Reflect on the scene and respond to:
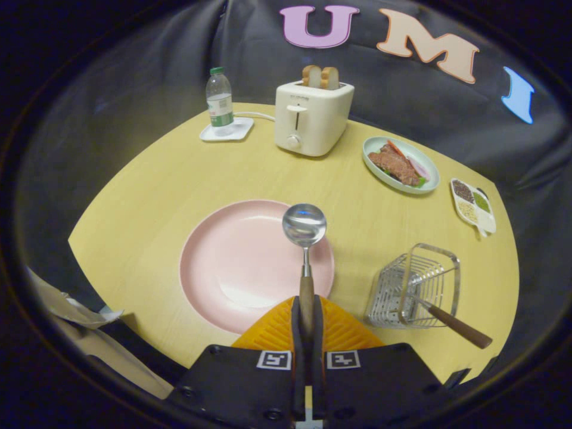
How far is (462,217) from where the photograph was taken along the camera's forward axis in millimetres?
313

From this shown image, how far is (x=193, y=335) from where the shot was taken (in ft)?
0.66

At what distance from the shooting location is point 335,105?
30.9 centimetres

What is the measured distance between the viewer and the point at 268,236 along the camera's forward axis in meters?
0.29

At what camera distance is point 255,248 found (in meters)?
0.28

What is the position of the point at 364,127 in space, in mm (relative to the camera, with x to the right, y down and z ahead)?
(244, -329, 541)

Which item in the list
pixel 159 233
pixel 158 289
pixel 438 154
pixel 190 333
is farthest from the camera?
pixel 438 154

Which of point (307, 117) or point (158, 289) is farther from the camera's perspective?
point (307, 117)

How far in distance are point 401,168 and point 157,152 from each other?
2.111 feet

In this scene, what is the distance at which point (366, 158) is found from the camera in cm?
38.2

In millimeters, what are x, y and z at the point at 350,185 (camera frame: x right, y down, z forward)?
(128, -69, 375)

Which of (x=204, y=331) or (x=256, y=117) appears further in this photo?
(x=256, y=117)

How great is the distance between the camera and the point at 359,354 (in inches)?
2.20

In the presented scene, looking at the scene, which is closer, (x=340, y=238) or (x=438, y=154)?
(x=340, y=238)

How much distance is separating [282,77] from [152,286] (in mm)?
852

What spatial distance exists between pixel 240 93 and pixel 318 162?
2.160ft

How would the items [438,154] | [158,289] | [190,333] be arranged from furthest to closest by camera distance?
[438,154], [158,289], [190,333]

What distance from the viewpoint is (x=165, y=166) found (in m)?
0.42

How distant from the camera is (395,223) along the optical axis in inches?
12.49

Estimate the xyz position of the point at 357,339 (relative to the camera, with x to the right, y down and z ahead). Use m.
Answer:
(0.034, 0.072, 0.073)

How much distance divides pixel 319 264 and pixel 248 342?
0.19 m

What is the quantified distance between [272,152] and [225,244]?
0.892ft

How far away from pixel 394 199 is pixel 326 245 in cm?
20.7
